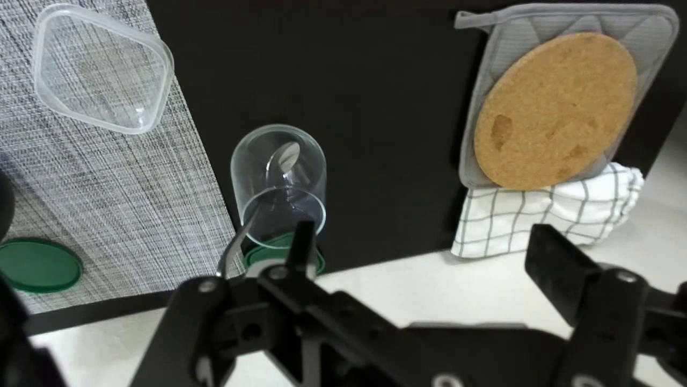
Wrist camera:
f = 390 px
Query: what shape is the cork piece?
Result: The cork piece is round.
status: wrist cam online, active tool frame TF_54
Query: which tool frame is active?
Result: The active tool frame is TF_54.
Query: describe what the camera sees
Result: A black gripper is over a dark table with a clear glass holding a spoon, a clear plastic container, a green lid, a cork mat on a grey pot holder, and a checkered cloth.
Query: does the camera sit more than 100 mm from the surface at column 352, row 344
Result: no
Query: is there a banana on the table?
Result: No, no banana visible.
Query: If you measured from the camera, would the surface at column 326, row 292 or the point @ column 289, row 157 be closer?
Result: the surface at column 326, row 292
